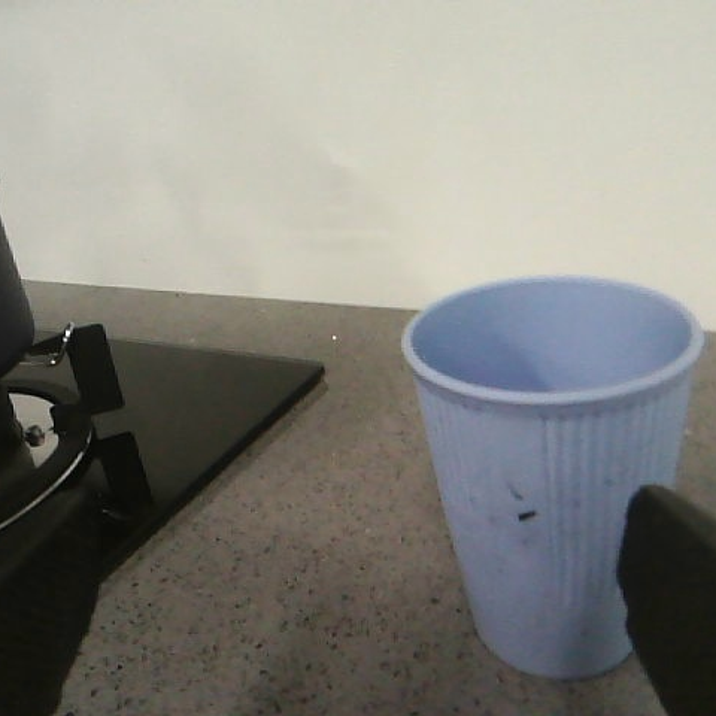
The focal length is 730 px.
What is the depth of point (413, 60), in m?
0.449
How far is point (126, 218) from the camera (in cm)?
59.0
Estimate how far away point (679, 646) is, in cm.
10.3
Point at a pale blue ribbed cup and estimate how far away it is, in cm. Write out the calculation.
Pixel: (552, 379)
Edge pixels: (487, 645), (567, 276)
Size in the image = √((567 - 487)² + (645 - 276)²) = 378 px
True size ≈ 12.3 cm
Depth = focal length × true size / size in the image = 730 × 12.3 / 378 = 23.8 cm
